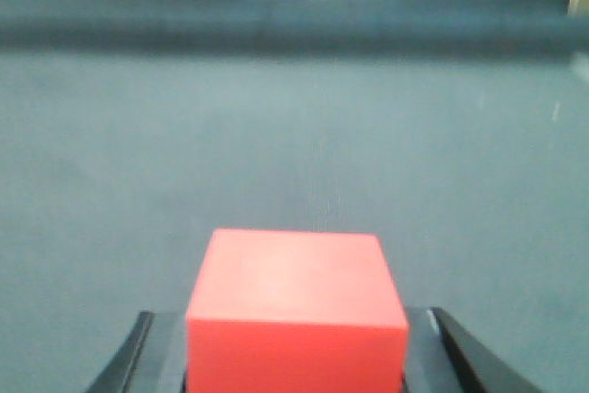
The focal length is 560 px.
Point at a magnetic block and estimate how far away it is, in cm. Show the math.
Pixel: (295, 332)
Edges: (187, 356), (404, 356)
Size in pixels = 404 − 187 = 217 px
Physical size ≈ 3.4 cm
Depth = focal length × physical size ÷ size in pixels = 560 × 3.4 ÷ 217 = 8.8 cm
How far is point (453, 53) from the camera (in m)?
0.88
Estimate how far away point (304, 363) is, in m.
0.09
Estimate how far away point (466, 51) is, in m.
0.88
